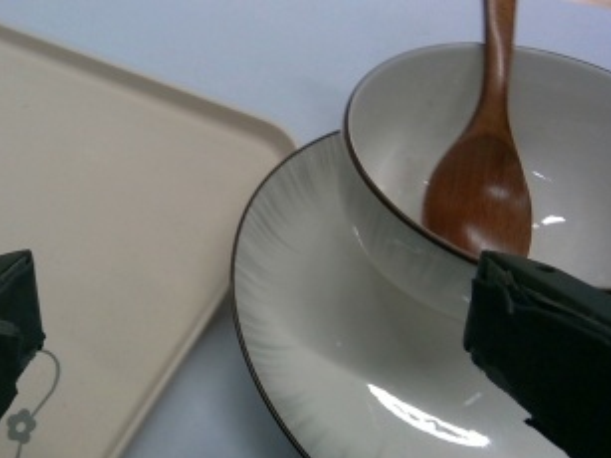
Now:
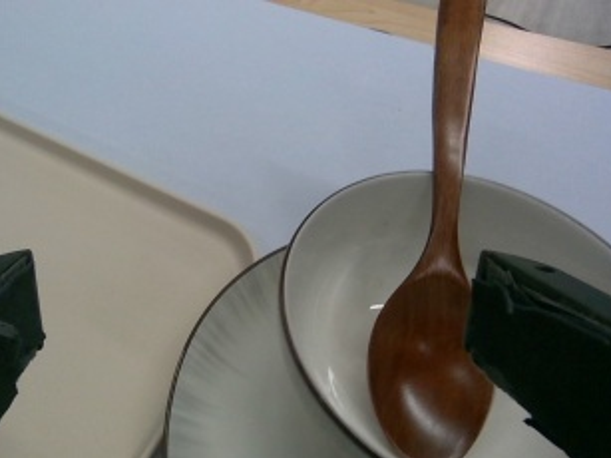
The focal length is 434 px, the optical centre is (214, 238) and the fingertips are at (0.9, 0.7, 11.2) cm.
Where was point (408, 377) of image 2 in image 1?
[469, 221]
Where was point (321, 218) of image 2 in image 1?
[370, 90]
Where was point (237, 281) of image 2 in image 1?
[283, 166]
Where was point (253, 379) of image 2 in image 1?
[306, 254]
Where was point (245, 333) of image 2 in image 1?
[296, 214]
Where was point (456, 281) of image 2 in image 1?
[504, 142]
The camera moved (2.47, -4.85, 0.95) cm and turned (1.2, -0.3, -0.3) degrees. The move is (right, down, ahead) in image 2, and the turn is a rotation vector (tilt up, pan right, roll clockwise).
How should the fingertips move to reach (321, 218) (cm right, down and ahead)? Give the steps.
Match in image 1: (370, 90)
Lens distortion: small
Corrected for the turn = (370, 90) rotated by (-1.2, 0.3, 0.3) degrees = (372, 101)
Parallax in y = 101 - 218 = -117 px
Pixels from centre = 101 - 238 = -137 px
Depth = (focal length × move down - pixels from centre × move ahead) / parallax = (434 × (-4.85) - (-137) × 0.95) / (-117) = (-2104.9 - (-130.15)) / (-117) = -1974.75 / (-117) = 16.9 cm
Right of the camera = (x - centre x) × depth / focal length = (321 - 214) × 16.9 / 434 = 4.2 cm
Down from the camera = (y - centre y) × depth / focal length = (218 - 238) × 16.9 / 434 = -0.8 cm
From the fingertips = (right, down, depth) - fingertips = (4.2, -0.8, 16.9) - (0.9, 0.7, 11.2) = (3.3, -1.5, 5.7) cm
Between the fingers? no
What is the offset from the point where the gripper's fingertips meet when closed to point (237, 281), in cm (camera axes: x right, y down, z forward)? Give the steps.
Match in image 1: (283, 166)
Lens distortion: small
Corrected for the turn = (283, 166) rotated by (-1.2, 0.3, 0.3) degrees = (285, 176)
Parallax in y = 176 - 281 = -105 px
Pixels from centre = 176 - 238 = -62 px
Depth = (focal length × move down - pixels from centre × move ahead) / parallax = (434 × (-4.85) - (-62) × 0.95) / (-105) = (-2104.9 - (-58.9)) / (-105) = -2046 / (-105) = 19.5 cm
Right of the camera = (x - centre x) × depth / focal length = (237 - 214) × 19.5 / 434 = 1.0 cm
Down from the camera = (y - centre y) × depth / focal length = (281 - 238) × 19.5 / 434 = 1.9 cm
From the fingertips = (right, down, depth) - fingertips = (1.0, 1.9, 19.5) - (0.9, 0.7, 11.2) = (0.1, 1.2, 8.3) cm
Between the fingers? no
